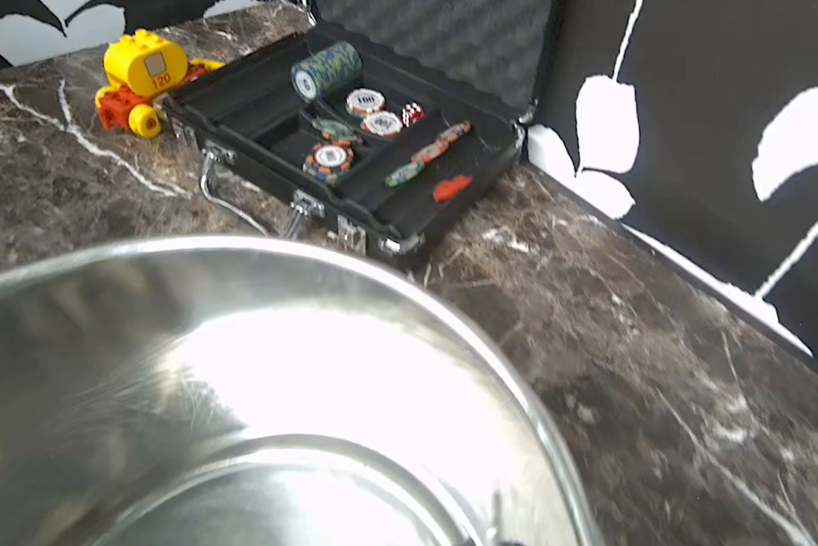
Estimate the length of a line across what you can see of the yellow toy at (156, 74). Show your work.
Actual size ~ 8.8 cm
Edges: (132, 131), (171, 41)
Size in pixels = sqrt((171 - 132)**2 + (131 - 41)**2) = 98 px
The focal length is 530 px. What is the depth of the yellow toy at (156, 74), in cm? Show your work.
Depth = focal length * actual size / size in pixels = 530 * 8.8 / 98 = 47.6 cm
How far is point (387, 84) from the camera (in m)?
0.575
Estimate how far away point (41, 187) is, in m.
0.450
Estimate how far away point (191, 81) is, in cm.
51.5
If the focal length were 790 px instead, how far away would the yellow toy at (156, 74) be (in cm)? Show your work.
Depth = focal length * actual size / size in pixels = 790 * 8.8 / 98 = 70.9 cm
